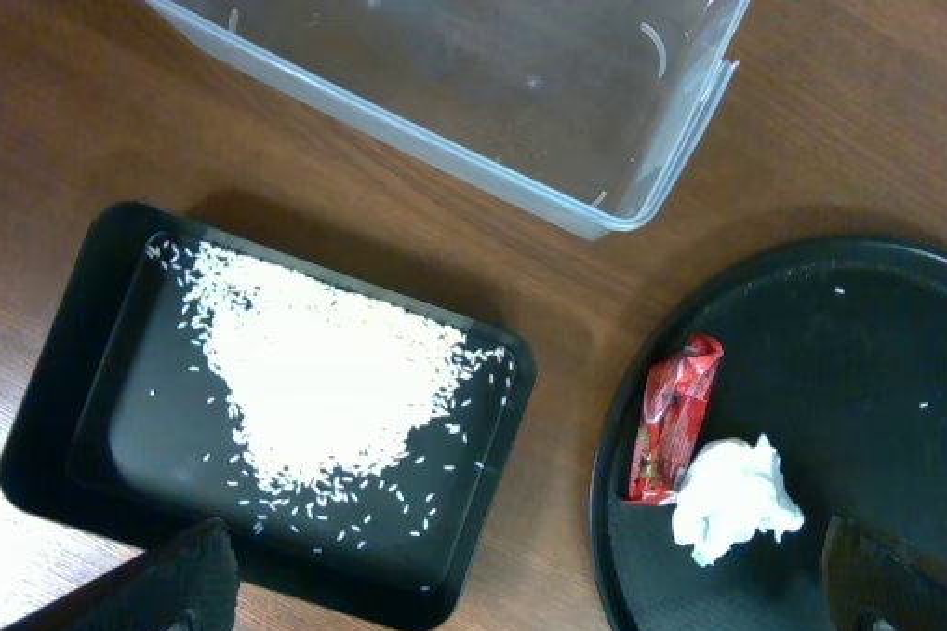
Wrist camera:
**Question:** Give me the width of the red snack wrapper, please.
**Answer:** About 36 mm

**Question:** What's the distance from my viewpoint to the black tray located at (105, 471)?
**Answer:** About 372 mm

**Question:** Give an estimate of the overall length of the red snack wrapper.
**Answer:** About 112 mm

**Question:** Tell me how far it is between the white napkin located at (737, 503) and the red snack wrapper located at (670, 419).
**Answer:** About 66 mm

